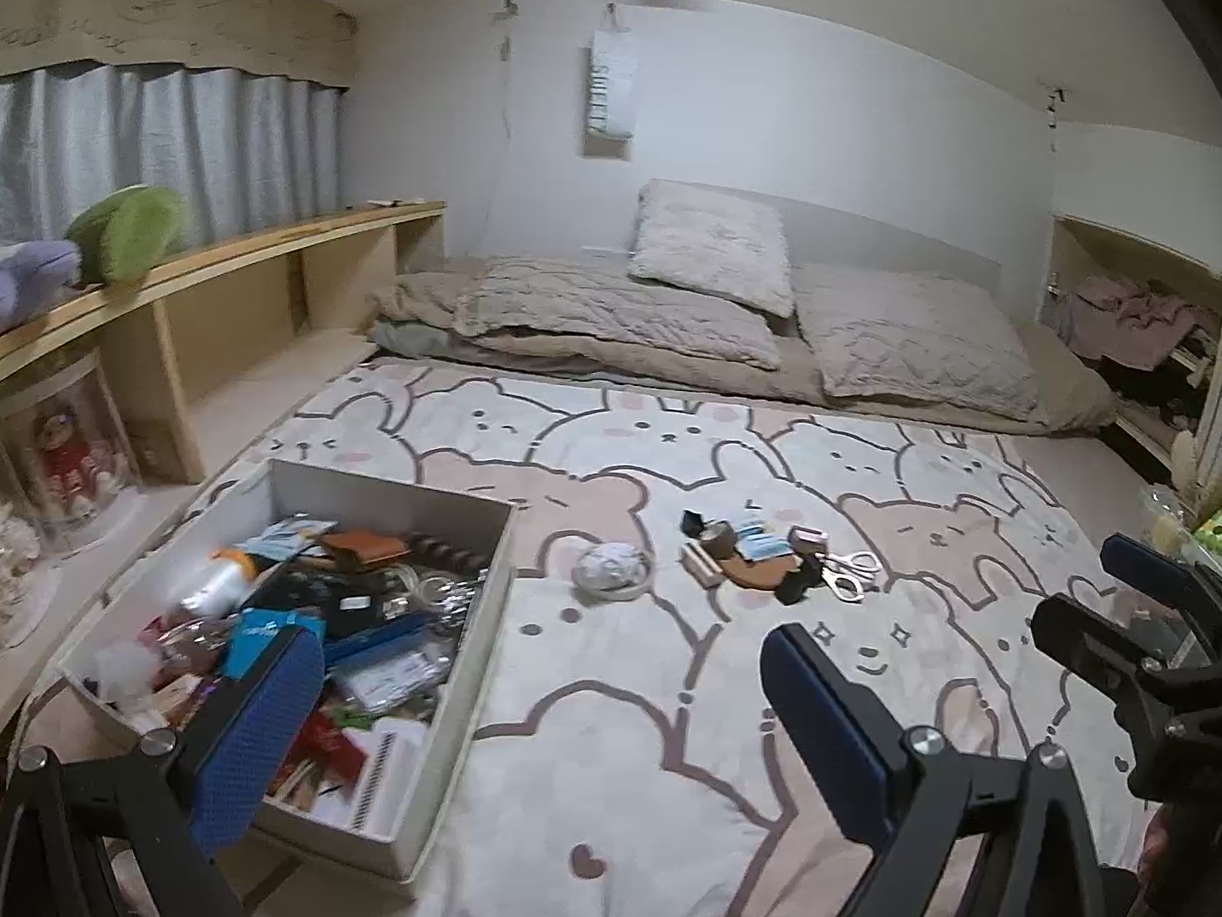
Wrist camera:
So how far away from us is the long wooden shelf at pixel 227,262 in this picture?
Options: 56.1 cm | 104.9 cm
56.1 cm

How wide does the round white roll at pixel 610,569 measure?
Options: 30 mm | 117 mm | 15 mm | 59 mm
59 mm

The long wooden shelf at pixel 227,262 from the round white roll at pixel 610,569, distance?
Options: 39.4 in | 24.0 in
24.0 in

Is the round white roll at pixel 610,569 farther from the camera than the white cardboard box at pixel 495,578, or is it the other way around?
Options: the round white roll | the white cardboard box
the round white roll

